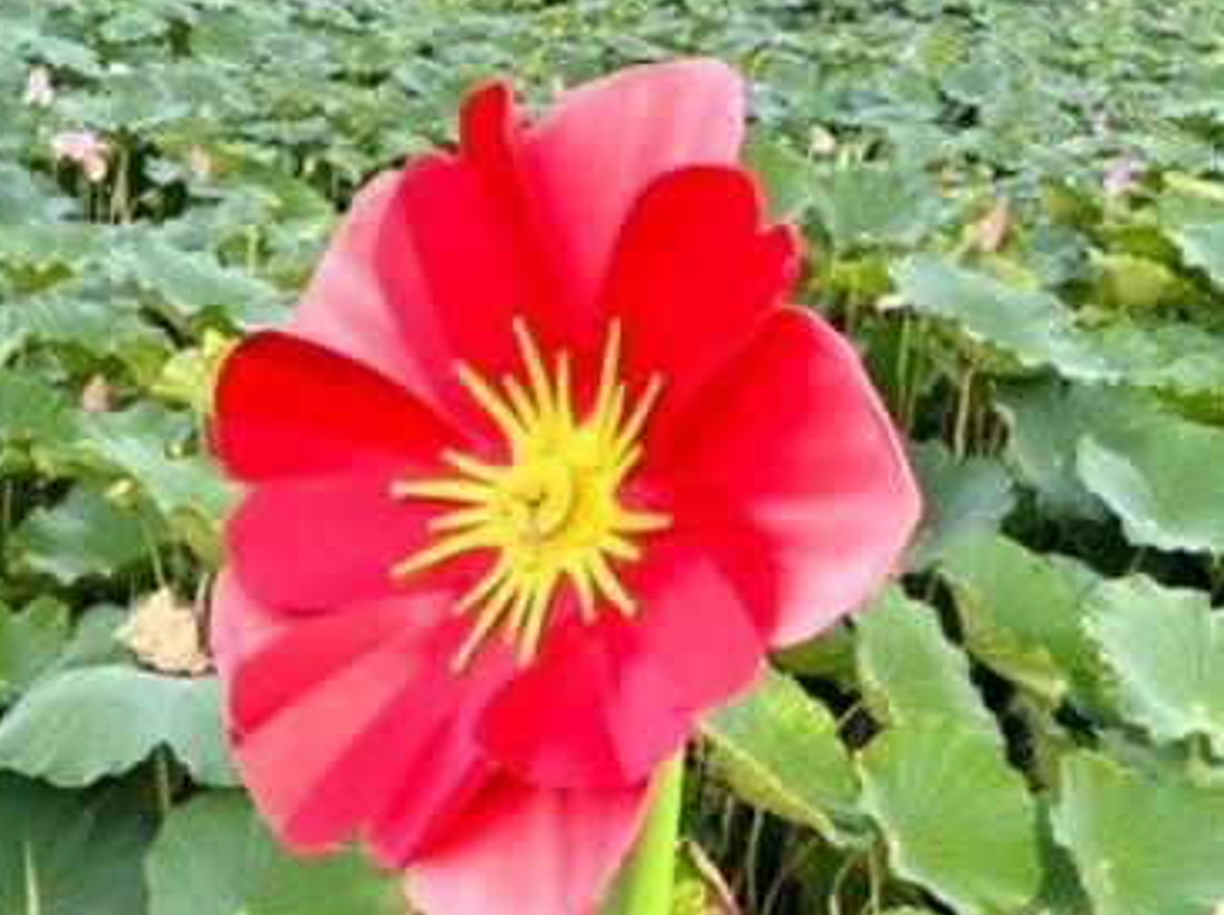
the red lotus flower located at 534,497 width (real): 0.29 m
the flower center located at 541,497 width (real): 0.09 m
